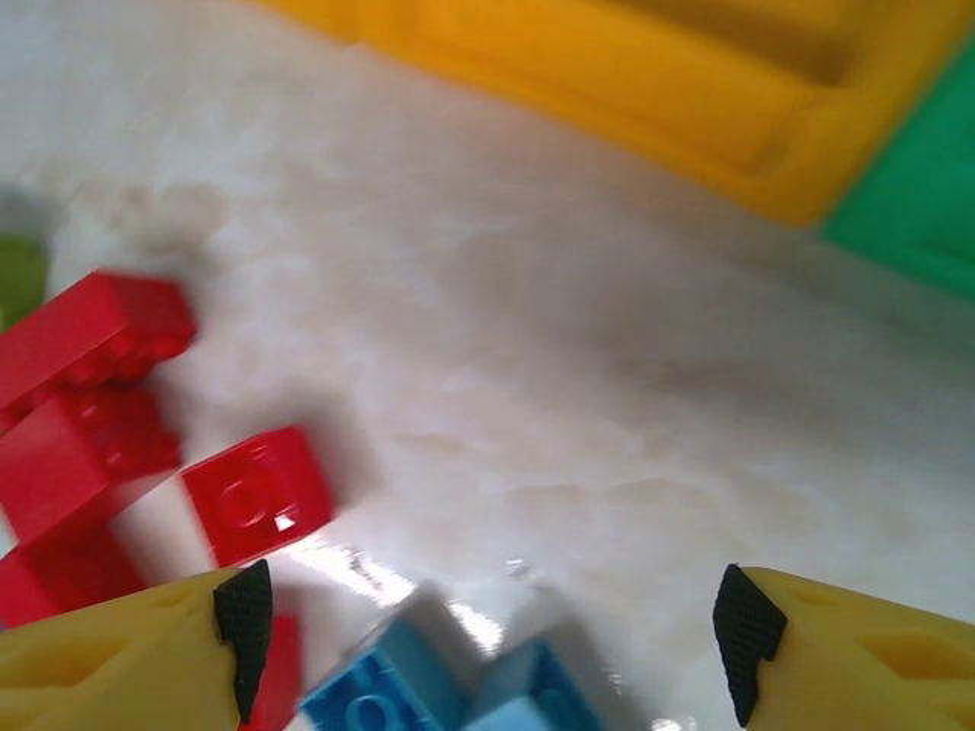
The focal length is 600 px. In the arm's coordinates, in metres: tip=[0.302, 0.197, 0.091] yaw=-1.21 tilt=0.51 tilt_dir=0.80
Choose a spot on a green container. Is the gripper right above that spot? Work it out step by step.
Green container: at (908, 217)
Where the gripper would land: (554, 495)
Gap right in the picture ~ 0.076 m
Gap up in the picture ~ 0.065 m
Picture right, in the arm's axes = (cos(yaw), sin(yaw)) = (cos(-1.21), sin(-1.21)) = (0.353, -0.936)
Picture up, in the arm's axes = (-sin(yaw), cos(yaw)) = (0.936, 0.353)
Move = gap right * picture right + gap up * picture up = 0.076 * (0.353, -0.936) + 0.065 * (0.936, 0.353) = (0.088, -0.048) m
New position = tip + move = (0.302, 0.197) + (0.088, -0.048) = (0.390, 0.149) m
Distance to move = sqrt(0.088**2 + (-0.048)**2) = 0.100 m
Lined up (within 0.02 m)? 0.100 >= 0.02, so no
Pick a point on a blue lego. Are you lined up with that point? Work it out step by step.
Blue lego: at (398, 686)
Where the gripper would land: (554, 495)
Gap right in the picture ~ -0.042 m
Gap up in the picture ~ -0.052 m
Picture right, in the arm's axes = (cos(yaw), sin(yaw)) = (cos(-1.21), sin(-1.21)) = (0.353, -0.936)
Picture up, in the arm's axes = (-sin(yaw), cos(yaw)) = (0.936, 0.353)
Move = gap right * picture right + gap up * picture up = -0.042 * (0.353, -0.936) + (-0.052) * (0.936, 0.353) = (-0.063, 0.021) m
New position = tip + move = (0.302, 0.197) + (-0.063, 0.021) = (0.239, 0.218) m
Distance to move = sqrt((-0.063)**2 + 0.021**2) = 0.066 m
Lined up (within 0.02 m)? 0.066 >= 0.02, so no
